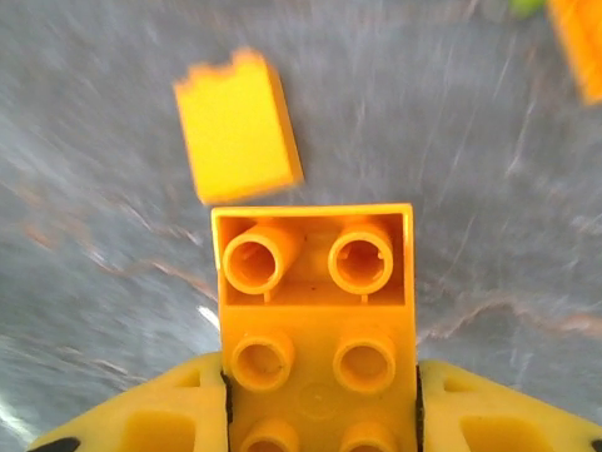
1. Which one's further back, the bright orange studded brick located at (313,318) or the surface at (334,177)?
The surface at (334,177)
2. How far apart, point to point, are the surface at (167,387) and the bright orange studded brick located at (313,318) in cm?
About 2.7 cm
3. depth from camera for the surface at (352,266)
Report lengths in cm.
About 8.0 cm
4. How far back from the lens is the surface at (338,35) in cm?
About 15.9 cm
